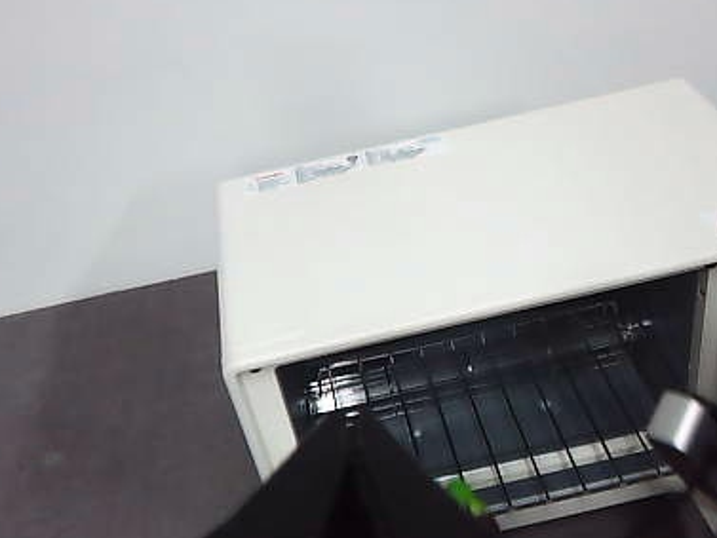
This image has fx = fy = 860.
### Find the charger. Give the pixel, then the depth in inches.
I don't see a charger.

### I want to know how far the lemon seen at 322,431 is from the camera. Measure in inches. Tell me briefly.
I don't see any lemon in this image.

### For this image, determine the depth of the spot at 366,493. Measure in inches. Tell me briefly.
Roughly 4 in.

